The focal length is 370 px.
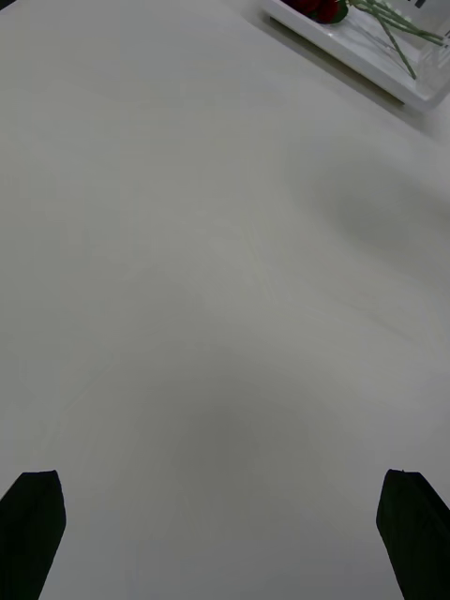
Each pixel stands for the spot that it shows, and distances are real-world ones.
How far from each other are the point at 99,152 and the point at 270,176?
211mm

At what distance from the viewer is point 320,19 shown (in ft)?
2.15

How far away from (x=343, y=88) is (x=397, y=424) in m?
0.56

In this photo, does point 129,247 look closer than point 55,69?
Yes

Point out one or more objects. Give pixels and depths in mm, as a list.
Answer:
- red flowers (316, 8): 639 mm

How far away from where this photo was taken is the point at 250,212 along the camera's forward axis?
0.44m

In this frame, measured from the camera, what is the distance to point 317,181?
1.667ft

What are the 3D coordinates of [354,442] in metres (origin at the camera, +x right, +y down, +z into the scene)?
(0.133, 0.144, 0.369)

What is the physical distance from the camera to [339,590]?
30.9cm

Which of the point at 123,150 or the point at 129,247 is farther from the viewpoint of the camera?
the point at 123,150

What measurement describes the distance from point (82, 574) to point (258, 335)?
0.790ft

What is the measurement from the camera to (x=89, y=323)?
0.32 meters

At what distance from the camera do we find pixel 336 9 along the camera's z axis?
63.7 centimetres

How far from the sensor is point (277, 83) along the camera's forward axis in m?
0.57

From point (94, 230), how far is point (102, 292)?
0.07 metres

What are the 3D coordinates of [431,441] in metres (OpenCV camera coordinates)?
(0.231, 0.156, 0.404)

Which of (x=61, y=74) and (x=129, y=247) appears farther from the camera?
(x=61, y=74)

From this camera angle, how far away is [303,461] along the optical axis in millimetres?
343
